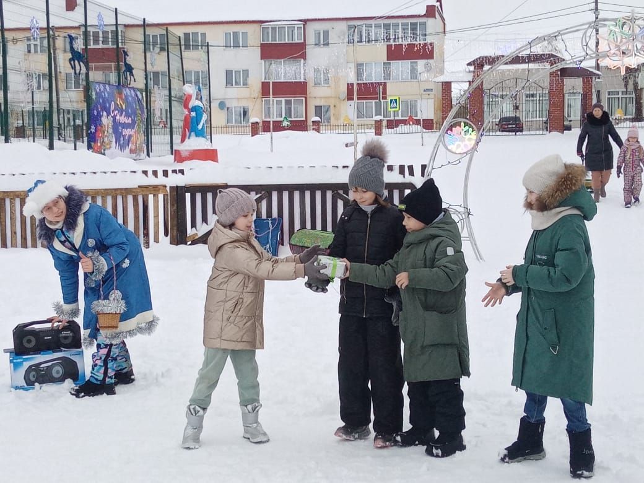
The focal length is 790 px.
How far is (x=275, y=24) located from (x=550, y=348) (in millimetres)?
48168

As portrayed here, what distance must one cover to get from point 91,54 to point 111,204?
46.3 feet

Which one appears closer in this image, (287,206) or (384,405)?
(384,405)

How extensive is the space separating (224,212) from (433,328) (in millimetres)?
1415

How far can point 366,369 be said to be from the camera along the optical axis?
16.0 feet

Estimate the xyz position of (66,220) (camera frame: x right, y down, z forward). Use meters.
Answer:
(-1.81, -0.15, 5.59)

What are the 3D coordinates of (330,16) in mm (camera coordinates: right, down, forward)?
(528, -14226, 49844)

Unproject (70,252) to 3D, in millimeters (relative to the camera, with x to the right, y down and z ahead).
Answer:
(-1822, 79, 5723)

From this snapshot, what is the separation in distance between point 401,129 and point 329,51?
8916mm

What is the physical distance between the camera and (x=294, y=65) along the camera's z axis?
4978 centimetres

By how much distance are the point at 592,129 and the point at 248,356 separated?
42.6 feet

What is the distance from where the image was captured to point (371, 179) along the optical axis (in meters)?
4.77

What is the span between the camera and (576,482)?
4.14 m

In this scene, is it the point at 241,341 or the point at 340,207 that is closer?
the point at 241,341

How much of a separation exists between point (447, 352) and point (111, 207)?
318 inches

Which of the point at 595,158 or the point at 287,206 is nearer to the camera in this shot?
the point at 287,206

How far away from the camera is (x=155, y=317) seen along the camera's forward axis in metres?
6.11

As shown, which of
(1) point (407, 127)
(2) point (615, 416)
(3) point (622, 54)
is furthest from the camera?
(1) point (407, 127)

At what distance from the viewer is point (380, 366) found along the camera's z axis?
15.6 ft

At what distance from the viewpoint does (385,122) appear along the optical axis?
46.6 m

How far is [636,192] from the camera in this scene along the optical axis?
15.8 m

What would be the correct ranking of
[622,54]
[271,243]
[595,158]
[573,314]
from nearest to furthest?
[573,314]
[622,54]
[271,243]
[595,158]

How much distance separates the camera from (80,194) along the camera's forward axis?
5715 millimetres
